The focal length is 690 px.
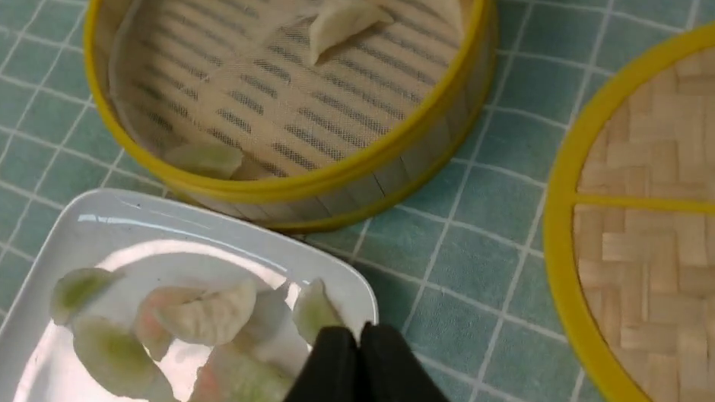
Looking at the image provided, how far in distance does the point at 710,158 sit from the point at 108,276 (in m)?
0.358

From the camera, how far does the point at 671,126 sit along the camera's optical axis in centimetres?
39.8

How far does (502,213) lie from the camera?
0.415 metres

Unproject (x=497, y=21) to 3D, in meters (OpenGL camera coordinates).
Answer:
(0.091, 0.117, -0.456)

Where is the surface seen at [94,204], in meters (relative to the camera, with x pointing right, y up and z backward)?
(-0.175, -0.003, -0.451)

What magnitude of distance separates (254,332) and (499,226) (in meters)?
0.157

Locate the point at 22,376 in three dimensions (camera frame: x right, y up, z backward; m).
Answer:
(-0.208, -0.109, -0.421)

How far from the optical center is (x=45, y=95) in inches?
19.84

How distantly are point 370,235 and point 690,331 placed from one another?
0.178m

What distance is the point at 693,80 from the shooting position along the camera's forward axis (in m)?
0.408

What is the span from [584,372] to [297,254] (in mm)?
169

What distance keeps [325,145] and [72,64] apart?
0.229m

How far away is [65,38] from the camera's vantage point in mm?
524

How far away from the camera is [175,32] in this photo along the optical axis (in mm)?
468

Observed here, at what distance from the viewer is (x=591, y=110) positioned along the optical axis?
16.45 inches

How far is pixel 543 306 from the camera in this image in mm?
393

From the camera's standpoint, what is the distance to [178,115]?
0.435 metres

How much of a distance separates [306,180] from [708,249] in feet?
0.692
